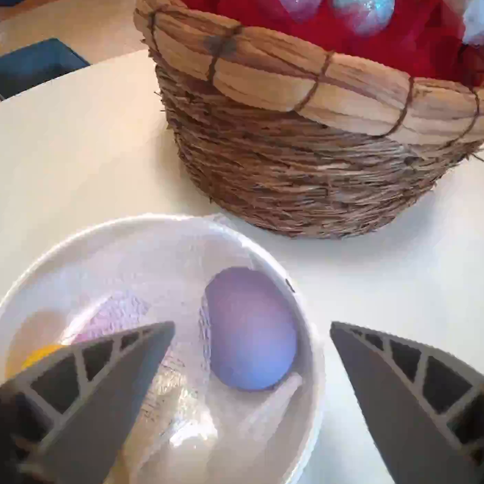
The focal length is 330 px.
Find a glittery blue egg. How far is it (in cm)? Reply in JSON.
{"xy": [363, 1], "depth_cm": 17.4}
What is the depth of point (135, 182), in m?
0.244
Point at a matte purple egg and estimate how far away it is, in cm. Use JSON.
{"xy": [251, 330], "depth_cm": 14.3}
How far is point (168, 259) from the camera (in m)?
0.170
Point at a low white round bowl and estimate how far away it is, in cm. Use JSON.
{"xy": [308, 350], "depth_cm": 14.0}
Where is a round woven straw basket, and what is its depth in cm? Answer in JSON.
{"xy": [312, 122], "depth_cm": 14.0}
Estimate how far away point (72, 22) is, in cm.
203.8
